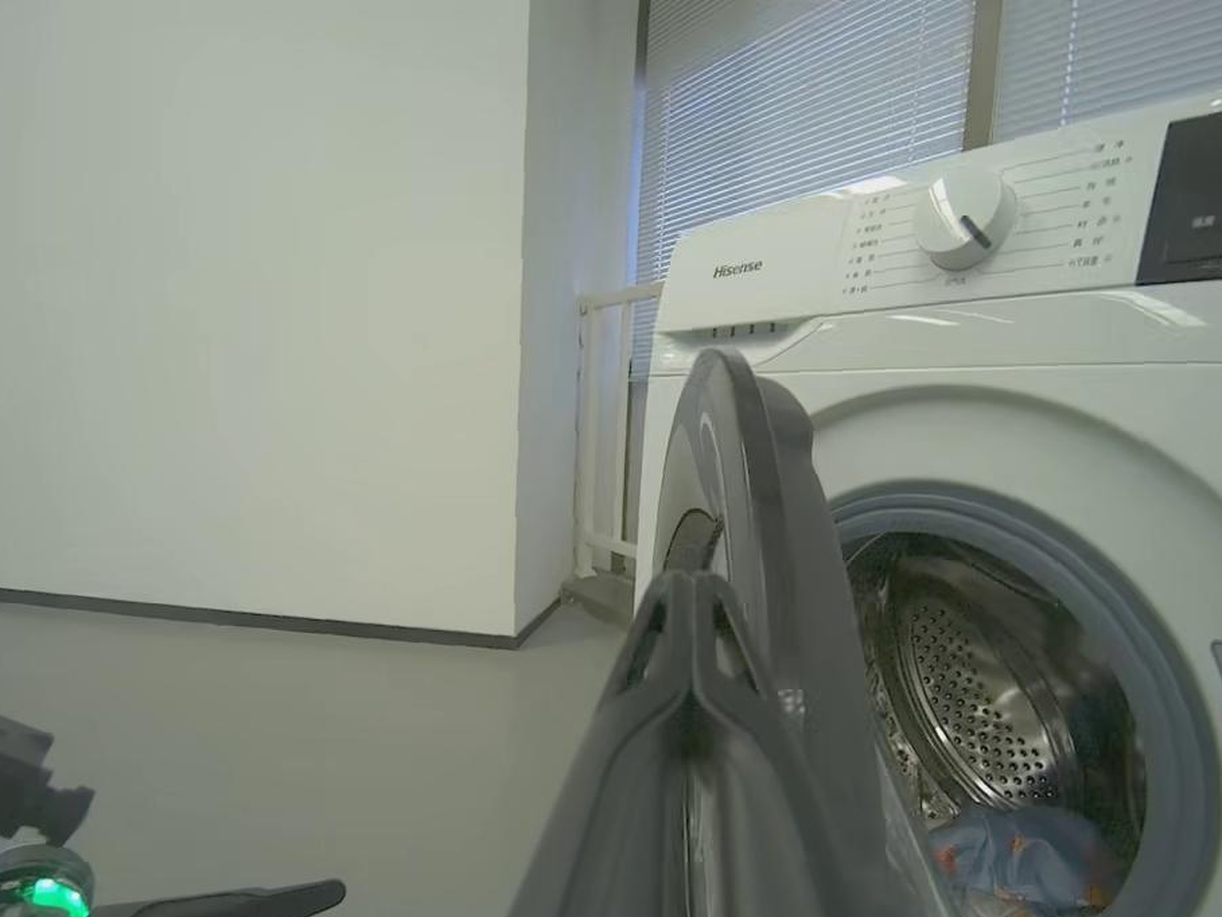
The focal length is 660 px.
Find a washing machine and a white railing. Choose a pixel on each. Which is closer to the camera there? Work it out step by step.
Washing machine: at (1128, 352), depth ≈ 31.1 cm
White railing: at (607, 341), depth ≈ 190.8 cm
Depths: 31.1 < 190.8
Answer: washing machine
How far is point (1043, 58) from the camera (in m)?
1.222
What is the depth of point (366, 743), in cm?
121.7
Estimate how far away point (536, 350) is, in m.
1.751
